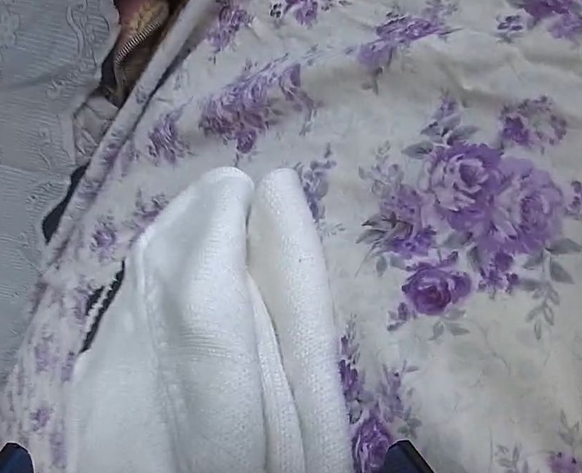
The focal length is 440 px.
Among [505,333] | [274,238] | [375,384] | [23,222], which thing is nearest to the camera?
[505,333]

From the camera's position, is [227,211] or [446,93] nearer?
[446,93]

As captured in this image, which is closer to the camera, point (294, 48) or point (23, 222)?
point (294, 48)

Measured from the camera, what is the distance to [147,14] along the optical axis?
515 millimetres

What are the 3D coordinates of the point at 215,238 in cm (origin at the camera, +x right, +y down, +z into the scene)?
(-3.1, 0.1, 17.7)

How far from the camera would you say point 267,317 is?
6.05 inches

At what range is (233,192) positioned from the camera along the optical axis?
0.20 metres

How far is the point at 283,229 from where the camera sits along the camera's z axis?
0.17 metres

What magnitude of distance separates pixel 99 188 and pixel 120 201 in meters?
0.08

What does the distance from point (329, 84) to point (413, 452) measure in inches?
6.20

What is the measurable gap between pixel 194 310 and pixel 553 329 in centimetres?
11.5

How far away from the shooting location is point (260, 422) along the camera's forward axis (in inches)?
4.96

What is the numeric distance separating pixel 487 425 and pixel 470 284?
39 mm

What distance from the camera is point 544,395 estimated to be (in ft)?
0.28

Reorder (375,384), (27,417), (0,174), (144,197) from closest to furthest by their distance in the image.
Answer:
(375,384), (144,197), (27,417), (0,174)

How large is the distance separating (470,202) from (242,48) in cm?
20.9

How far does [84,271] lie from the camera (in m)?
0.46

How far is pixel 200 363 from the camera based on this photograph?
0.14m

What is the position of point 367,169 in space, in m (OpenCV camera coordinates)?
(0.030, -0.026, 0.165)

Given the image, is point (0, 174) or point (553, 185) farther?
point (0, 174)

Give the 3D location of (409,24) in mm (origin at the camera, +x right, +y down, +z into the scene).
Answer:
(55, -95, 173)

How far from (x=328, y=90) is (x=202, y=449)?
16.0 centimetres

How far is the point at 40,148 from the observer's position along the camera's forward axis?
1.932 feet
